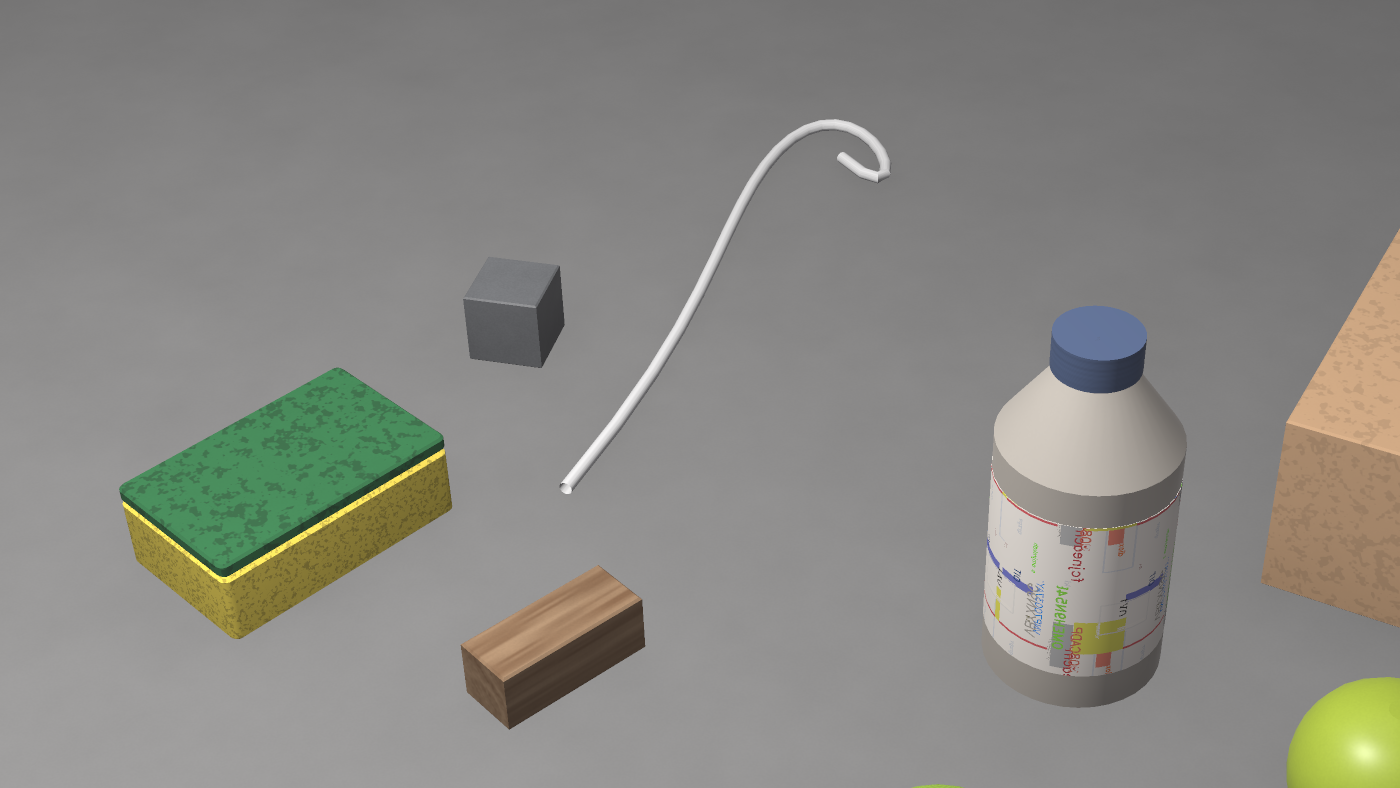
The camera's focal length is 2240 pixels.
Check: the block at [553, 646] nearer than 200 centimetres to camera?
Yes
What distance is the sponge at [286, 500] from the camera at?
About 81.5 centimetres
Which sits closer to the camera, pixel [909, 110] or the bottle at [1082, 519], in this frame?
The bottle at [1082, 519]
depth from camera for pixel [954, 23]
About 116.7 centimetres
